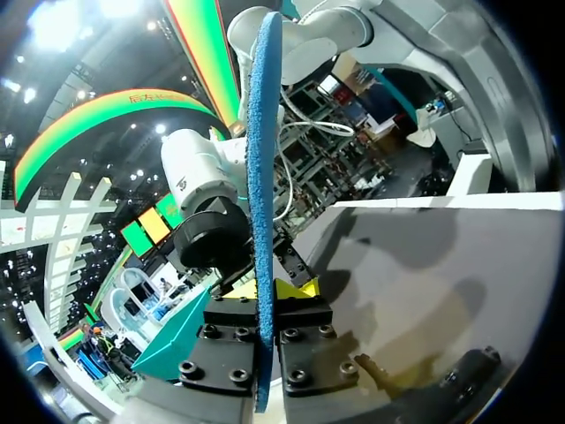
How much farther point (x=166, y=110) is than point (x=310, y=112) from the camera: 5 ft.
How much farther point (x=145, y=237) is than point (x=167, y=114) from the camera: 5 ft.
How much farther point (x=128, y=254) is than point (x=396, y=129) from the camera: 8 ft.
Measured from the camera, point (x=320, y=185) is 8 ft away.
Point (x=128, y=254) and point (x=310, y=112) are 25 ft apart.
